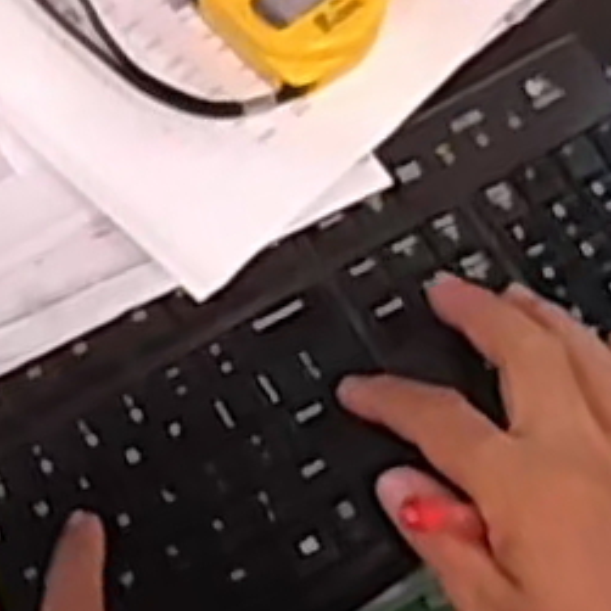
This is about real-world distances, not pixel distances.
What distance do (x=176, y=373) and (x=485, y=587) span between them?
14.8cm

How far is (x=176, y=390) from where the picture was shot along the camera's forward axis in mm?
564

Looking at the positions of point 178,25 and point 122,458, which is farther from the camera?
point 178,25

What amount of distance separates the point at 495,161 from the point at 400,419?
13.8 cm

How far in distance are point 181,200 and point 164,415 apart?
87 mm

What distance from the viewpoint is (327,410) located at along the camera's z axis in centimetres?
56.3

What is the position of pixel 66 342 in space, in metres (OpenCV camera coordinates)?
(-0.091, 0.014, 0.568)

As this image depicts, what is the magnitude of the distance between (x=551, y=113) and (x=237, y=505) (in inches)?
8.32

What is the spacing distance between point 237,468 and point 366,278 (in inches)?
3.66

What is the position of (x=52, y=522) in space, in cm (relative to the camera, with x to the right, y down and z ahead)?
(-9.2, 7.9, 54.0)

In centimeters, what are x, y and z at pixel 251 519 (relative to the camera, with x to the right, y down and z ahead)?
(-2.0, 7.9, 54.9)

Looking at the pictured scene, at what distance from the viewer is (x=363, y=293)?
588mm

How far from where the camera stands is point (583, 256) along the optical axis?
60.0 cm

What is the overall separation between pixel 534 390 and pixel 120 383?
155mm

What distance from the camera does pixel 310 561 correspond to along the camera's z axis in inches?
21.52

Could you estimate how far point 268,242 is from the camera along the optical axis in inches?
22.99

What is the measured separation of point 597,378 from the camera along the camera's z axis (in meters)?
0.53

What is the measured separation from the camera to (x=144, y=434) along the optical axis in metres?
0.56

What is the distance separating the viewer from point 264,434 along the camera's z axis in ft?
1.84
